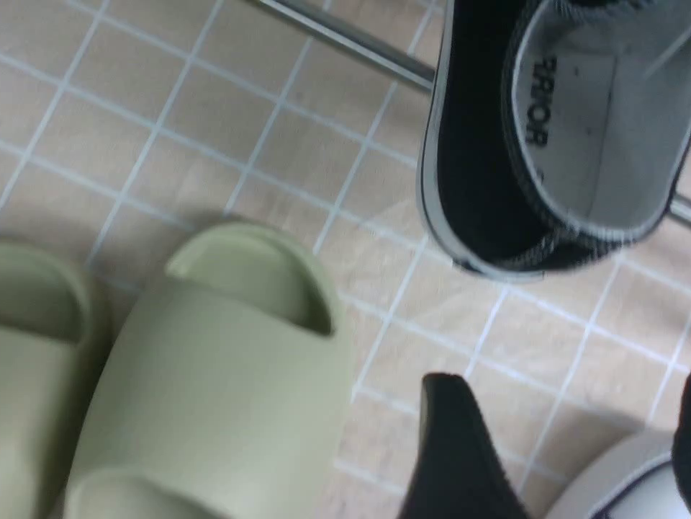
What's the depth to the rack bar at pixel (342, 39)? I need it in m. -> 0.256
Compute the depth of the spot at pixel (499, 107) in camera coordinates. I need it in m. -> 0.185
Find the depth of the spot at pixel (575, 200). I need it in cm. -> 18.6
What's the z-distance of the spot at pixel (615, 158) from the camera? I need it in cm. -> 19.0
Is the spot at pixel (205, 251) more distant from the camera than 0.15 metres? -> Yes
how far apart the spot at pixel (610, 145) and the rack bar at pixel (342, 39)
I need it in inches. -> 4.5
